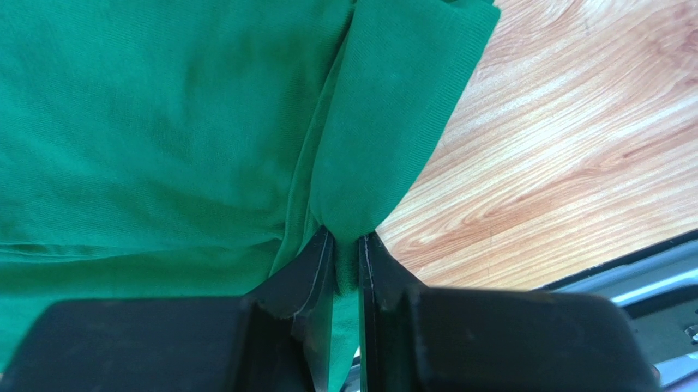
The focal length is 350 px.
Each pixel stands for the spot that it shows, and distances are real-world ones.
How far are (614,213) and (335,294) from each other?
6.09 inches

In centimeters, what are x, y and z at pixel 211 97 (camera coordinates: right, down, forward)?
(-5.0, -3.6, 13.1)

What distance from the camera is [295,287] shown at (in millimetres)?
83

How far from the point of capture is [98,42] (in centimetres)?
11.8

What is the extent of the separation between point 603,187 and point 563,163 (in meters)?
0.031

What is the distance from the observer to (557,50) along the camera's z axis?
13.4 centimetres

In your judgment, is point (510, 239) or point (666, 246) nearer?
point (510, 239)

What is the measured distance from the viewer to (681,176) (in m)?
0.174

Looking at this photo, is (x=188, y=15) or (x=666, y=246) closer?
(x=188, y=15)

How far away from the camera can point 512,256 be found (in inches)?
7.68

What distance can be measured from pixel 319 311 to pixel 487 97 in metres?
0.108

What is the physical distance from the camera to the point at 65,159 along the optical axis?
138 mm

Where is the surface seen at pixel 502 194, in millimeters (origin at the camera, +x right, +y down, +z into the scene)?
(77, 0, 170)

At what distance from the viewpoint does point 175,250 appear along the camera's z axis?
164 mm

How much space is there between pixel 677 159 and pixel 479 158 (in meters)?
0.101

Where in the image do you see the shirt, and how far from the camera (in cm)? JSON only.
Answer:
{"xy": [164, 123], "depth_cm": 13.3}

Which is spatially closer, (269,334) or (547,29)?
(269,334)

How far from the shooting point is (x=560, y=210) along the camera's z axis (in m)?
0.180
